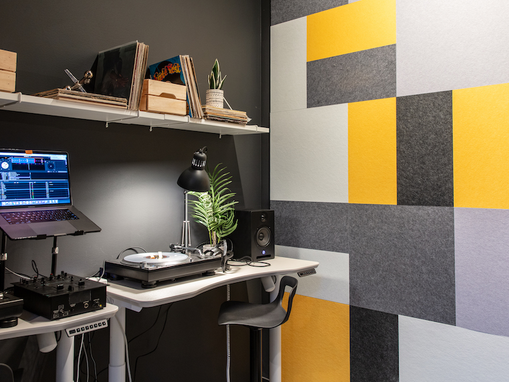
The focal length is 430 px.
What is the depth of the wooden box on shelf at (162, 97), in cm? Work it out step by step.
Opposite edges: (141, 95), (186, 102)
True size ≈ 20.8 cm
Size in the image = √((186 − 141)² + (102 − 95)²) = 46 px
Distance = focal length × true size ÷ size in the image = 430 × 20.8 ÷ 46 = 194.4 cm
